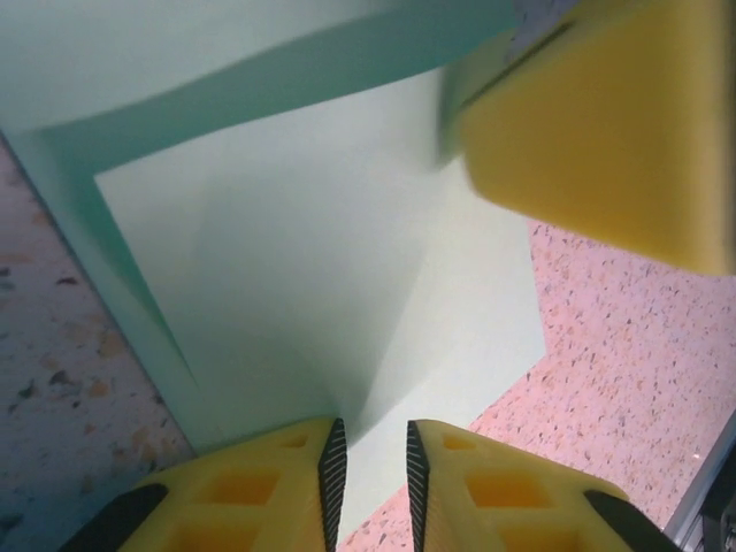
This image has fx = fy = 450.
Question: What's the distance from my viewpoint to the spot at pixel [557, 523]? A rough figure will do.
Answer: Its depth is about 2in.

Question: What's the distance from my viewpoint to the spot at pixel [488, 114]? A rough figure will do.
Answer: Its depth is about 3in.

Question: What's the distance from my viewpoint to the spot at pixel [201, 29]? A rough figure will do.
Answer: Its depth is about 3in.

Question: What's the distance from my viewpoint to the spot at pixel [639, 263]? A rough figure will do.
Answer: Its depth is about 6in.

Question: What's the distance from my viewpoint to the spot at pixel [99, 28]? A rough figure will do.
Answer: Its depth is about 2in.

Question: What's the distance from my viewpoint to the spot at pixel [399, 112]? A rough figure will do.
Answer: Its depth is about 4in.

